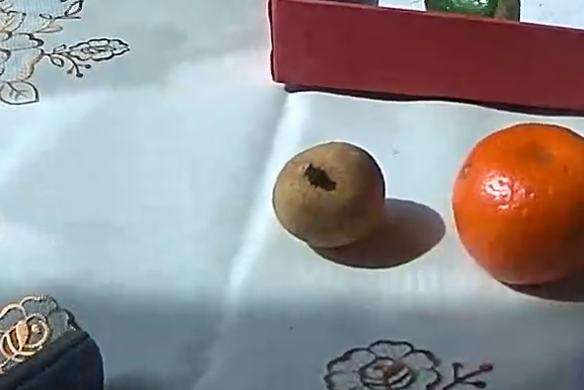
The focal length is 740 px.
### To stop the large orange at column 533, row 190 from being pushed sideways into the brown fruit at column 329, row 198, which side of the large orange at column 533, row 190 should a stopper go on, left or right, as the camera sees it?
Left

### For the large orange at column 533, row 190 to have a smaller x coordinate than the brown fruit at column 329, row 198, which way must the x-axis increase across the image: left or right?
Left

